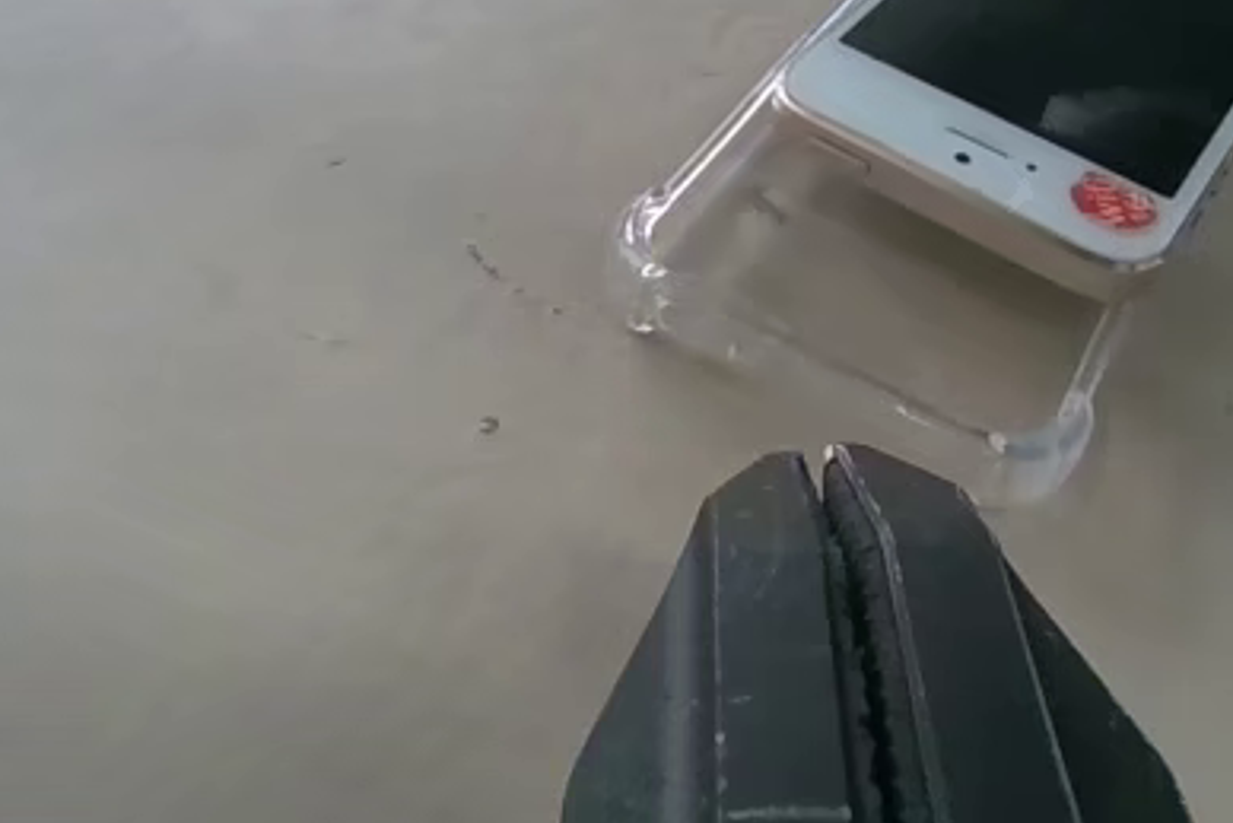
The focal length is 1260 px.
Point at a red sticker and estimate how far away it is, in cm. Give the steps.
Position in the image: (1101, 195)
Edge pixels: (1072, 185), (1153, 222)
Size in the image = sqrt((1153 - 1072)^2 + (222 - 185)^2) = 89 px
Actual size ≈ 1.1 cm
Depth = focal length * actual size / size in the image = 1260 * 1.1 / 89 = 15.6 cm
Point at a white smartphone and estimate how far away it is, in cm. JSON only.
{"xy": [1053, 84], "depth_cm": 17.5}
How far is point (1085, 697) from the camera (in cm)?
6.8
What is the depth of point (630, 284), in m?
0.160
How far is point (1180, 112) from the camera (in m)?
0.174
